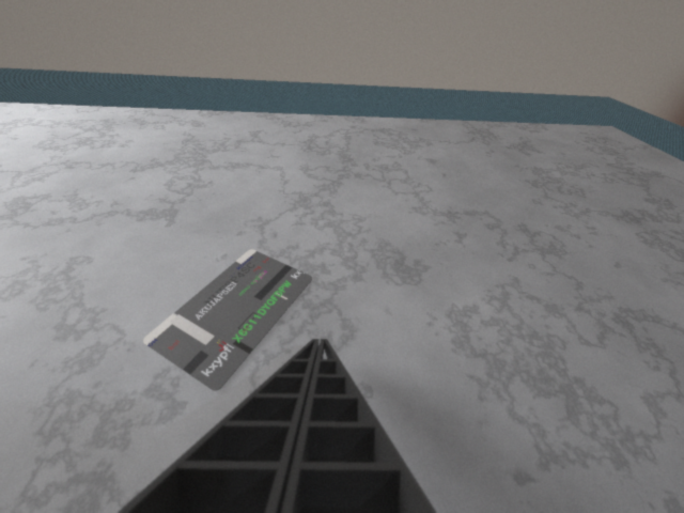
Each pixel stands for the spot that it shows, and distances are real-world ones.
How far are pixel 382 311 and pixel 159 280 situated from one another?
0.142m

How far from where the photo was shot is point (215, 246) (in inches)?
8.26

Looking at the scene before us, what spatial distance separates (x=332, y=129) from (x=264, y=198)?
0.183m

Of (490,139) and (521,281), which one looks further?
(490,139)

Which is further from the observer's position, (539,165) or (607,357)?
(539,165)

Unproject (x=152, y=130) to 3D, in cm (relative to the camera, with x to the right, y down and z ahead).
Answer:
(-23.1, -15.3, 35.1)

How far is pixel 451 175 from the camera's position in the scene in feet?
1.018

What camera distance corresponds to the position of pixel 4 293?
17.0cm

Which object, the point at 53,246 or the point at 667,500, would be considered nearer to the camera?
the point at 667,500

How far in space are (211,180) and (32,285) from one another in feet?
0.491

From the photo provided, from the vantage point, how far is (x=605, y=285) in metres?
0.203

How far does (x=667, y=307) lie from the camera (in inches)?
7.55

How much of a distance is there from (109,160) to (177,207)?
0.407 feet

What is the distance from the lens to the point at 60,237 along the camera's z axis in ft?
0.679

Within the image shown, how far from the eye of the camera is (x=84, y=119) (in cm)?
36.5

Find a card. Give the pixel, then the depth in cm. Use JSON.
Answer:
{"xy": [228, 317], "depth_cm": 16.6}

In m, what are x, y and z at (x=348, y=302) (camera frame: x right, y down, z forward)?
(0.004, 0.029, 0.180)

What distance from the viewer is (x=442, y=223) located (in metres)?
0.246
